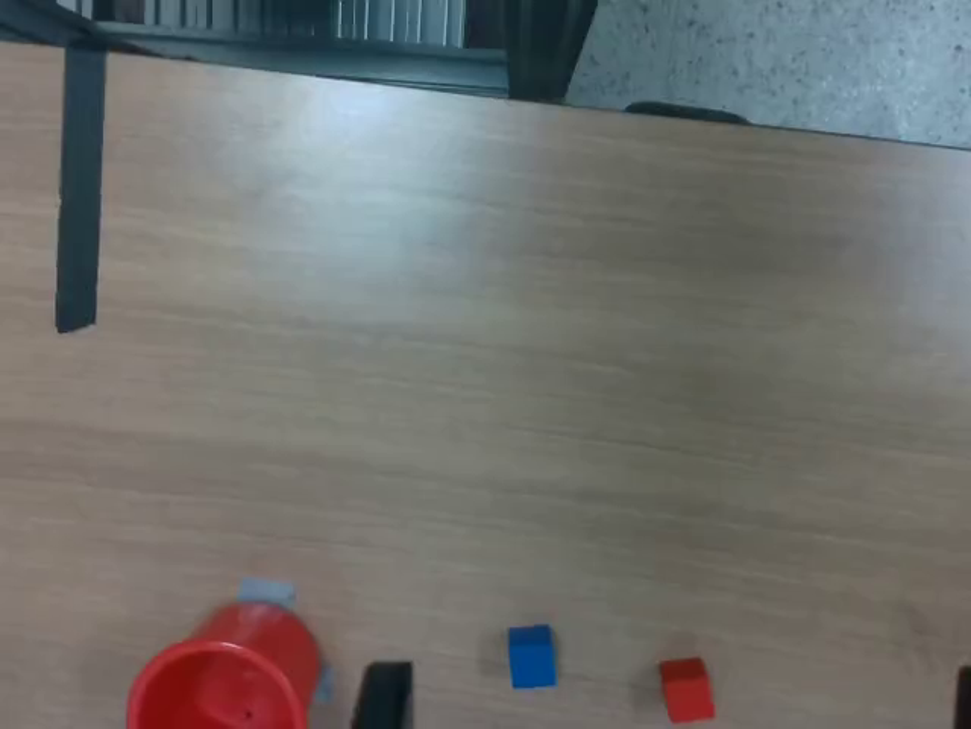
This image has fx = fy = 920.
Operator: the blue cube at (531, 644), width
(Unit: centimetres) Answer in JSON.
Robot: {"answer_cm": 2.5}
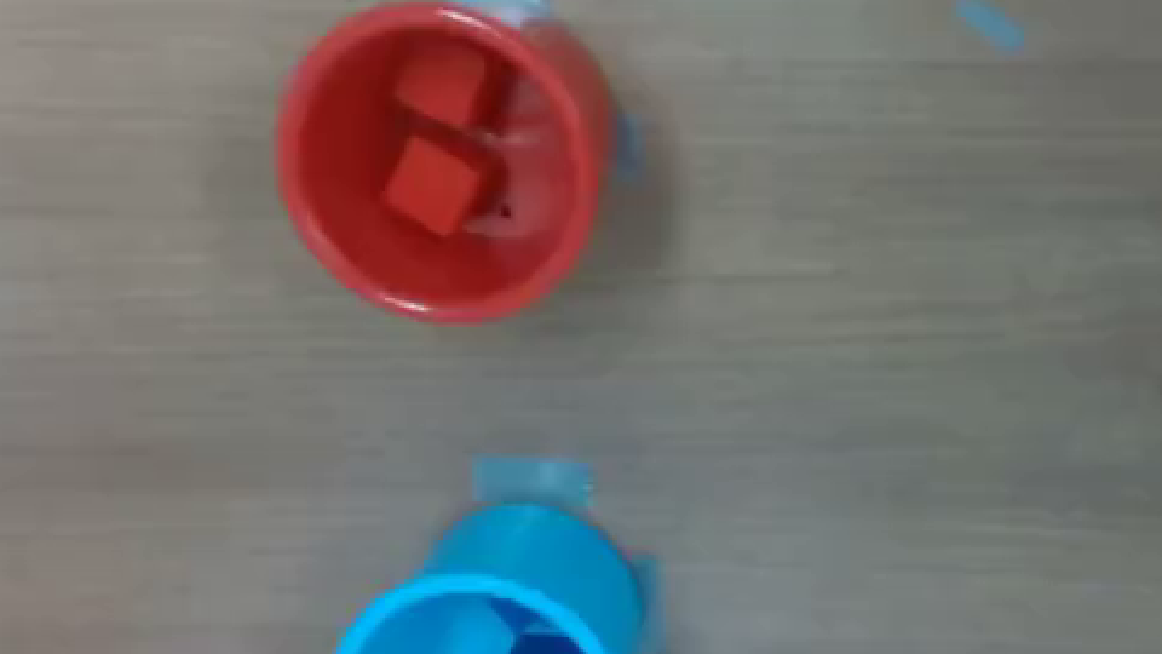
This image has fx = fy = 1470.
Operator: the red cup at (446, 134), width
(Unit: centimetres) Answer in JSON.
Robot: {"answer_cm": 9.6}
